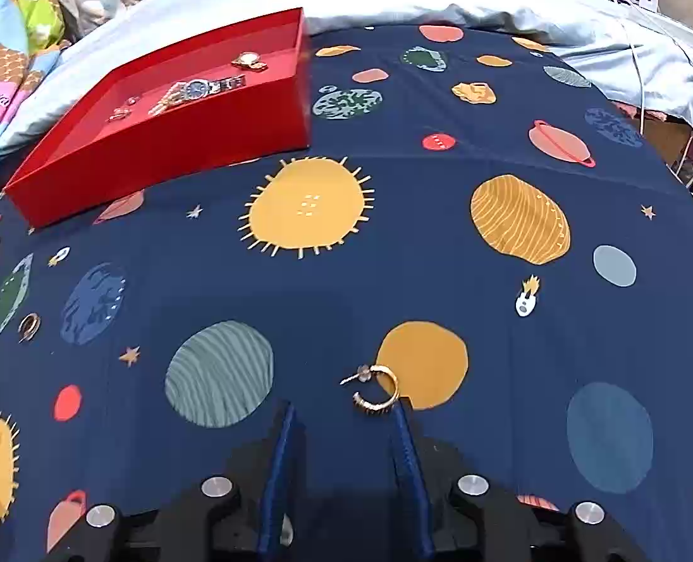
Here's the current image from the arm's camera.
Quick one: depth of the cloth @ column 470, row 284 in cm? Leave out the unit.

15.8

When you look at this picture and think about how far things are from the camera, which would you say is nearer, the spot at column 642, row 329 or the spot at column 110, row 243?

spot at column 642, row 329

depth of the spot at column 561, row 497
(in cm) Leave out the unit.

10.0

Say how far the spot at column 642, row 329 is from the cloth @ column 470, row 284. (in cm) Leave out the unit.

8.1

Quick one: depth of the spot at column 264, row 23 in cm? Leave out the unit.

35.2

